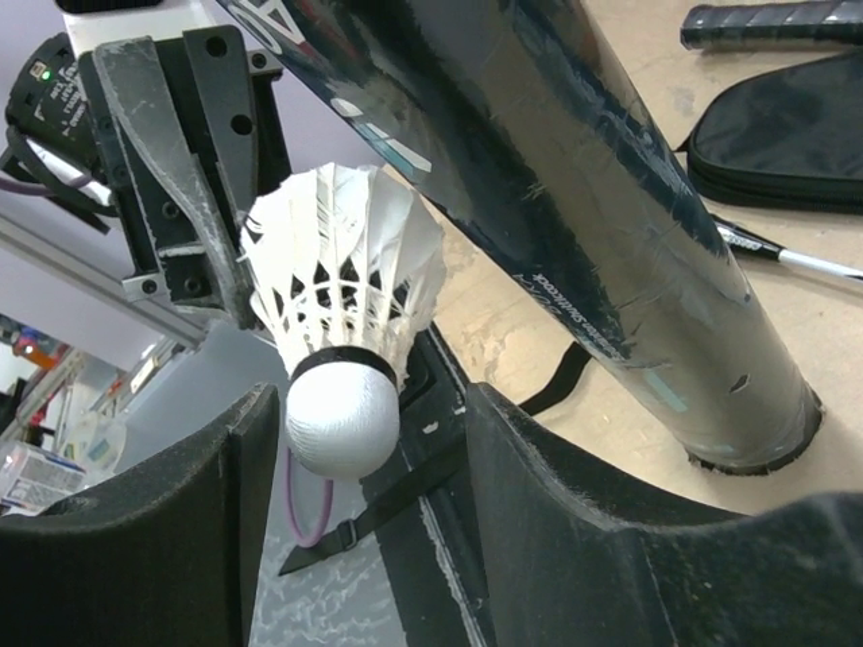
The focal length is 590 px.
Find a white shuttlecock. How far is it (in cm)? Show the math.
Pixel: (340, 239)
Edges: (273, 334), (433, 305)
Span in pixels = √((433 - 273)² + (334 - 305)²) = 163 px
True span ≈ 4.5 cm
Distance = focal length × true span / span in pixels = 590 × 4.5 / 163 = 16.3 cm
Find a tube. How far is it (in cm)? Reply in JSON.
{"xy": [479, 86], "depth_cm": 13.5}
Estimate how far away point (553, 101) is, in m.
0.142
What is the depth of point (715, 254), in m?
0.199
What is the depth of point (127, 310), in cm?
77.7
